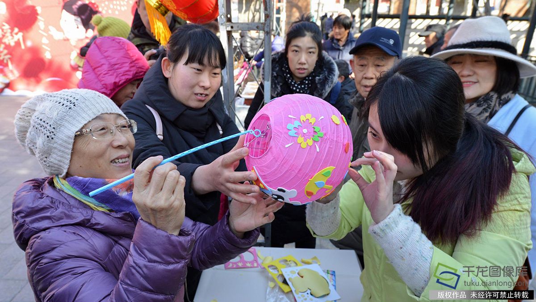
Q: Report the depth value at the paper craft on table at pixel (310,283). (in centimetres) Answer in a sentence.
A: The estimated depth of the paper craft on table at pixel (310,283) from the camera is 113.0 centimetres.
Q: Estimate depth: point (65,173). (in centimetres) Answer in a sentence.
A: In this image, the depth of point (65,173) is roughly 87.8 centimetres.
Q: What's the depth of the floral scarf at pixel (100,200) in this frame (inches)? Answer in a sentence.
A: The range from the camera to the floral scarf at pixel (100,200) is 35.1 inches.
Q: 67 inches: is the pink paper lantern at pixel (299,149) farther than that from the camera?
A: no
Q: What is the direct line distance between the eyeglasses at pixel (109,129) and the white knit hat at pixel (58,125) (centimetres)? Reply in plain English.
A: Straight-line distance, the eyeglasses at pixel (109,129) to the white knit hat at pixel (58,125): 11.0 centimetres.
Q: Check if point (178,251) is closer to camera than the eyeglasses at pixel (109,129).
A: yes
